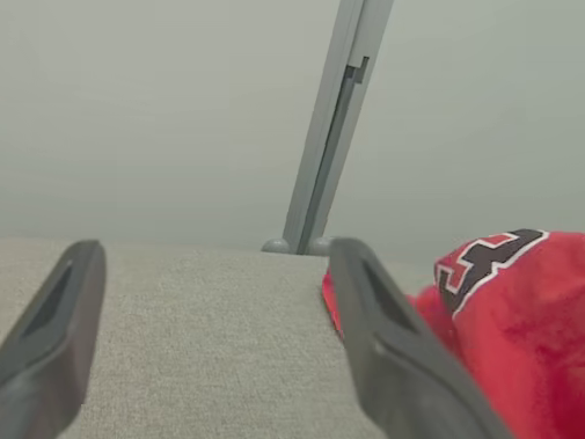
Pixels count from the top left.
the point at [217, 349] z distance from camera = 33.3 centimetres
nearer to lens (the point at [305, 207] / the point at [133, 419]) = the point at [133, 419]
range to the point at [214, 138] = 70.5 centimetres
line length the point at [214, 138] to the point at [210, 297] = 35.5 centimetres
